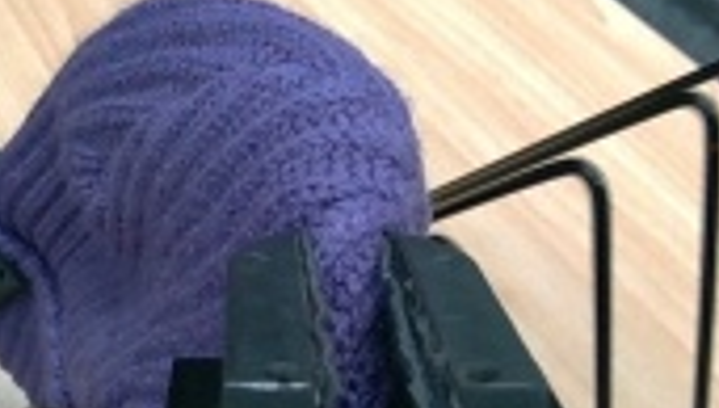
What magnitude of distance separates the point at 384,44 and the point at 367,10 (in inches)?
0.94

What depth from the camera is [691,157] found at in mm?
418

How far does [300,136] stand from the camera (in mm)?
124

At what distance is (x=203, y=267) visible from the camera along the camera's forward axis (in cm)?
12.9

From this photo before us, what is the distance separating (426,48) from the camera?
17.24 inches

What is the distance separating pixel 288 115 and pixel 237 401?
0.192 ft

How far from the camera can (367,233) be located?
11.7 centimetres

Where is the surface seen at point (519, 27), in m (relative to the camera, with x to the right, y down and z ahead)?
(0.075, -0.085, 0.455)

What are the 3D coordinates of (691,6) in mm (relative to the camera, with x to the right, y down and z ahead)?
(484, -290, 1419)

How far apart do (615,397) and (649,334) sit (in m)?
0.03

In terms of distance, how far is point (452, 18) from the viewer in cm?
45.2

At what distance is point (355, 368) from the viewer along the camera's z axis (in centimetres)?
9.8

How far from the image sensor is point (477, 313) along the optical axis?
89mm

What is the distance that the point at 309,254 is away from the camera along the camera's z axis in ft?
0.35

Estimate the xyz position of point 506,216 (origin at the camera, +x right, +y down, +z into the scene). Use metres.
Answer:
(0.059, 0.006, 0.384)

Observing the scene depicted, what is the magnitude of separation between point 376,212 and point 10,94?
31.4 cm
